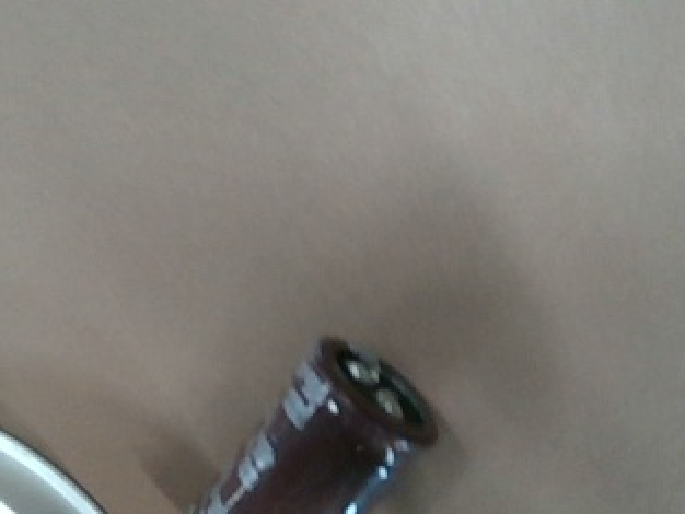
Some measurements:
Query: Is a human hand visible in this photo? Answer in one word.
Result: No
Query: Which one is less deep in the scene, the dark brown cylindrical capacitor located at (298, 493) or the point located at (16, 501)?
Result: dark brown cylindrical capacitor
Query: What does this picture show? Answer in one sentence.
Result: A dark brown cylindrical capacitor with pale markings and two metal terminals lies on a plain brownish-grey surface, with part of a pale curved rim in the bottom left corner.
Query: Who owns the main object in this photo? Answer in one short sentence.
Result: I can't tell from the photo who owns it.
